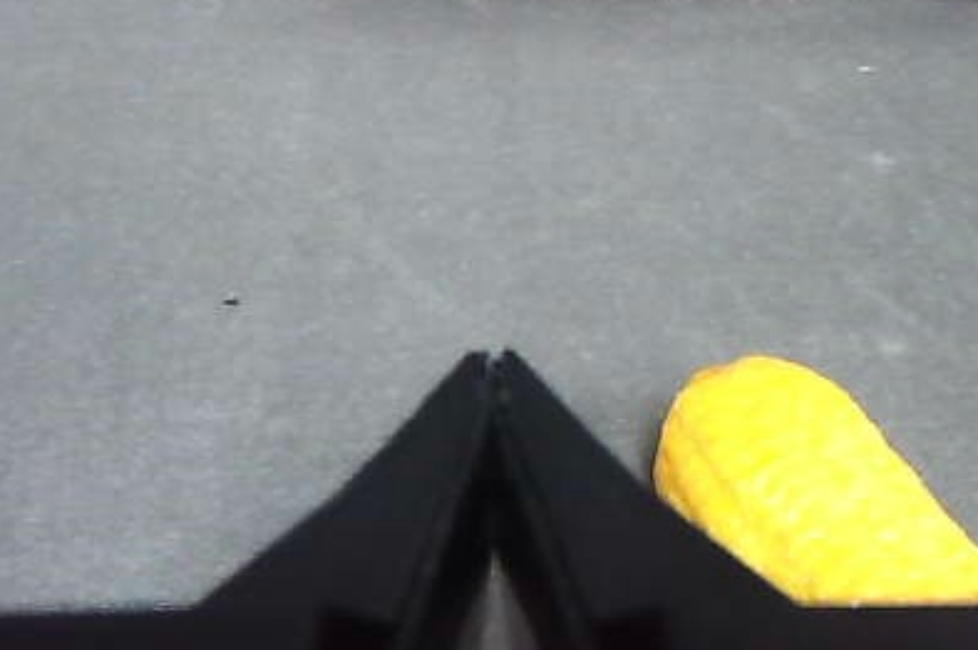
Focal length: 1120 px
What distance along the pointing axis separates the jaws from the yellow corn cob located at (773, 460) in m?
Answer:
0.071
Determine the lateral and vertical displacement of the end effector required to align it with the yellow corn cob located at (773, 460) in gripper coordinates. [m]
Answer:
right 0.051, down 0.054
